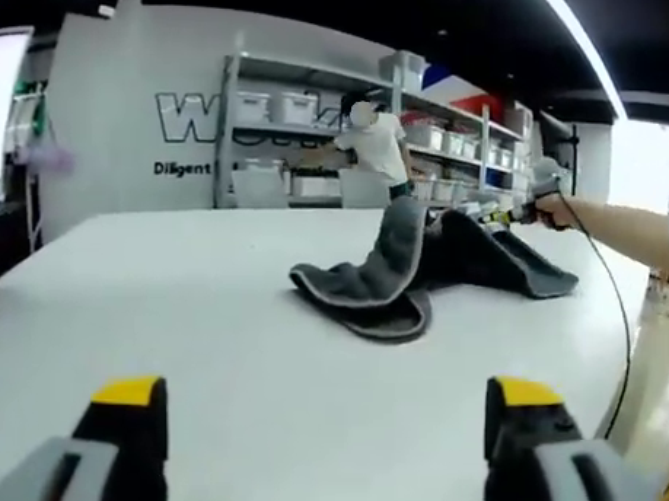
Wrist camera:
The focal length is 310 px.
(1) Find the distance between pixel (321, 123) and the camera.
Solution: ~297.1 cm
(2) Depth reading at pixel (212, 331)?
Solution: ~27.5 cm
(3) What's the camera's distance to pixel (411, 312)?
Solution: ~32.4 cm
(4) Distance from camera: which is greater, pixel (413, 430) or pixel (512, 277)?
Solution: pixel (512, 277)
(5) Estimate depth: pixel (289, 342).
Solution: ~27.1 cm
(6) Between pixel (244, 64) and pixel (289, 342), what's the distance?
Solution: ~250.1 cm
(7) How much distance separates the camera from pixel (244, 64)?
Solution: ~207.6 cm
